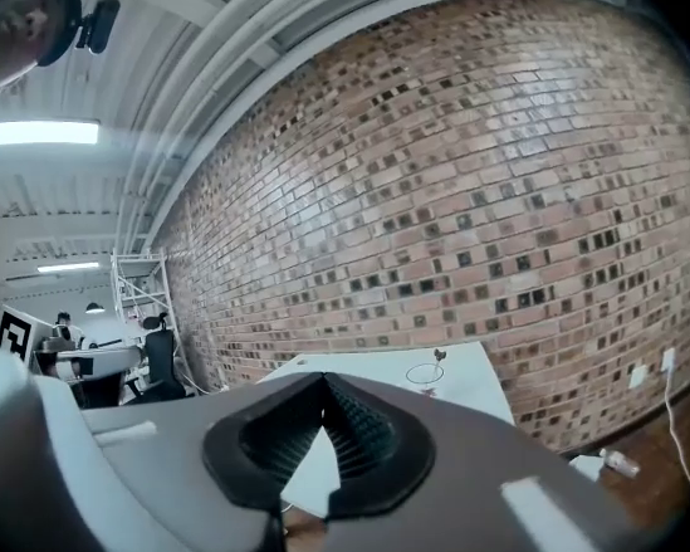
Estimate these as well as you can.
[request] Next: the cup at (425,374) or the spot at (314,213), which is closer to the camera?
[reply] the cup at (425,374)
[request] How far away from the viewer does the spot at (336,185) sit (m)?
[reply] 0.756 metres
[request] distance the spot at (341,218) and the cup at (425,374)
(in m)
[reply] 0.624 metres
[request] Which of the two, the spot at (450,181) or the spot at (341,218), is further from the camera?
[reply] the spot at (341,218)
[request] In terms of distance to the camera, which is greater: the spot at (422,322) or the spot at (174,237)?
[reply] the spot at (174,237)
